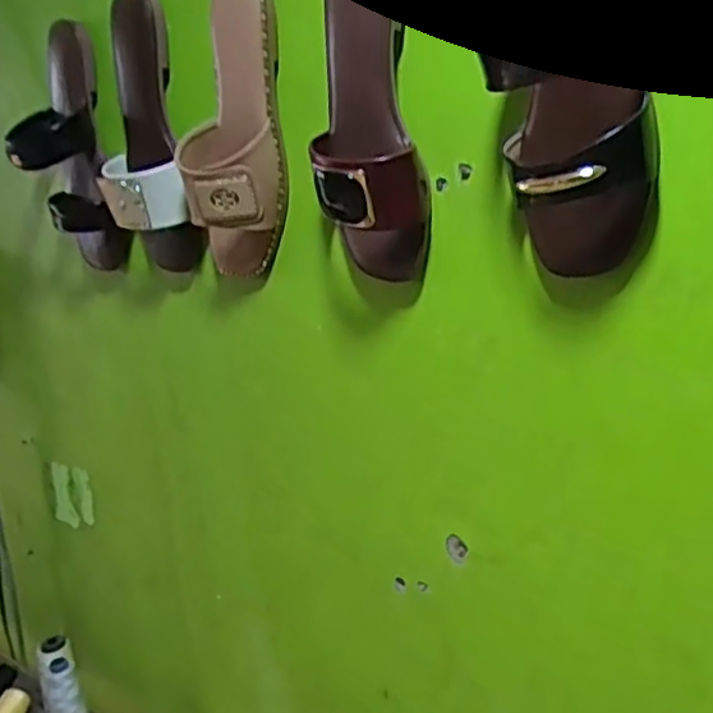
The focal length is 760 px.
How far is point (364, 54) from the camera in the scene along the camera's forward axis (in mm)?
533

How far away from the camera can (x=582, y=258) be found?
47.1cm

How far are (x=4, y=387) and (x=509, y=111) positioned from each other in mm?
805

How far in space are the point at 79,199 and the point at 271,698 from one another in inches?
22.46

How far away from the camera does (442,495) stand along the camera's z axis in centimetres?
62.0

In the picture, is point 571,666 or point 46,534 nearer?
point 571,666

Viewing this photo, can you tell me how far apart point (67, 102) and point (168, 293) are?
213 mm

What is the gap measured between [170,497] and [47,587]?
1.114 ft

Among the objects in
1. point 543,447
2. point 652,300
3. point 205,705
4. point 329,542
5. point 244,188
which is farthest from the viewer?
point 205,705

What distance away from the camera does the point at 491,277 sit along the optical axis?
540 mm

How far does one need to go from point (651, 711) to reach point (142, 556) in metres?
0.634

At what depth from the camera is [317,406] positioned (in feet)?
2.237

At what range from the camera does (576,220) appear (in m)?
0.464

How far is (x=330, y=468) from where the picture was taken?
2.273ft

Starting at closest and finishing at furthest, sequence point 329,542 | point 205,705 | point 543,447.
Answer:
point 543,447 < point 329,542 < point 205,705

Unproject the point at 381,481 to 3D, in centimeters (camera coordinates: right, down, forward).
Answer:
(2.2, 10.8, 66.2)

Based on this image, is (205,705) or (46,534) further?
(46,534)

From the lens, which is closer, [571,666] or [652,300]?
[652,300]

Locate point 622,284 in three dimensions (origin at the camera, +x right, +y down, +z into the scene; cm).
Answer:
(17.0, -4.6, 48.5)

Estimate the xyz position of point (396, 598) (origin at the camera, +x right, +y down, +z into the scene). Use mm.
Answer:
(36, 214, 673)

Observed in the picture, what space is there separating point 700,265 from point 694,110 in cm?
8.9

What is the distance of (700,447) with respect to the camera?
481mm

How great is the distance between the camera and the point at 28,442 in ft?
3.370
